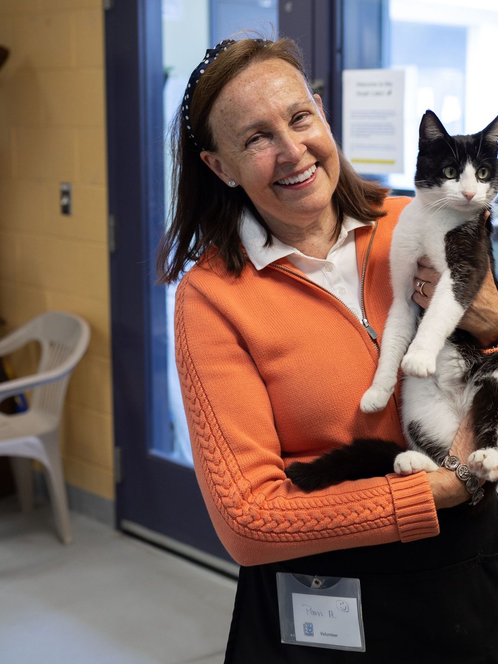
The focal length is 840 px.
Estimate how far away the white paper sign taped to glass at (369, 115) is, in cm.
258.2
